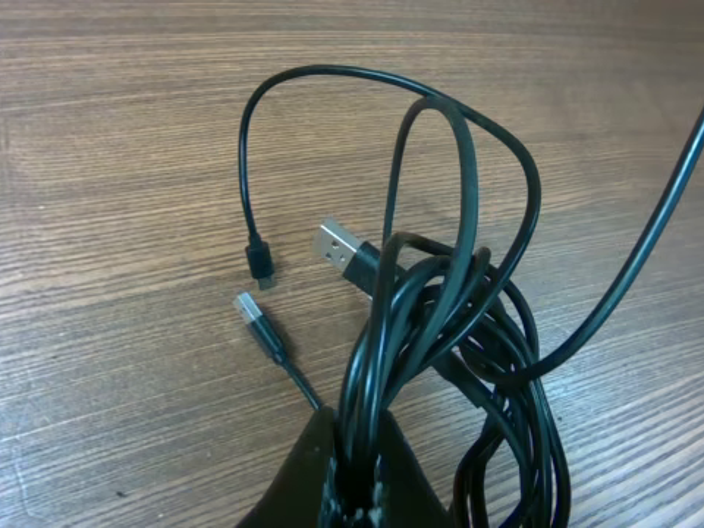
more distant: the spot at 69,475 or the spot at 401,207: the spot at 401,207
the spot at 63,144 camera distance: 22.6 centimetres
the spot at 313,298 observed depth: 22.8 centimetres
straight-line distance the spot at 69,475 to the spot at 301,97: 21.6 centimetres
